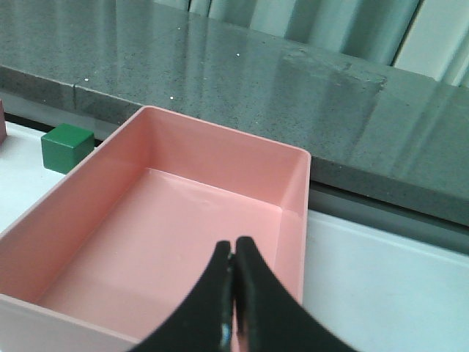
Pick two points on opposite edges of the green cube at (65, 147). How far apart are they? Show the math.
Real size ~ 6.5 cm
Edge pixels: (58, 171), (72, 126)
Size in the image = sqrt((72 - 58)**2 + (171 - 126)**2) = 47 px
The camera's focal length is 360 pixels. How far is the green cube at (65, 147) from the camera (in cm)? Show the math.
Depth = focal length * real size / size in the image = 360 * 6.5 / 47 = 49.8 cm
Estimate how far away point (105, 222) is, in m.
0.44
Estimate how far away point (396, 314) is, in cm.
42.3
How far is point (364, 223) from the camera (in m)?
0.55
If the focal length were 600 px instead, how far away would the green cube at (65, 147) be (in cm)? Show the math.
Depth = focal length * real size / size in the image = 600 * 6.5 / 47 = 83.0 cm
